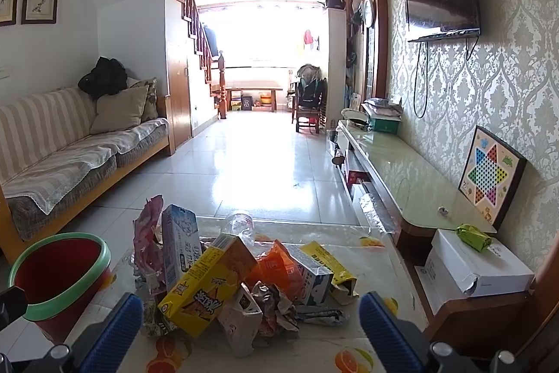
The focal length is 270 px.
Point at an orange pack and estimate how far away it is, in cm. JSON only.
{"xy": [279, 268], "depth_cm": 37.1}
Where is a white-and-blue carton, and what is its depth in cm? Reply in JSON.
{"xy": [180, 246], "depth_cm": 36.5}
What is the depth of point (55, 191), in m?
1.045
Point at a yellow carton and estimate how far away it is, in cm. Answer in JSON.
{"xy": [205, 289], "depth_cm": 30.3}
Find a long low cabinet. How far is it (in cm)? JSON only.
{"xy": [404, 181], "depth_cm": 92.5}
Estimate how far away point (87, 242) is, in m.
0.512
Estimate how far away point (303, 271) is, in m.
0.370
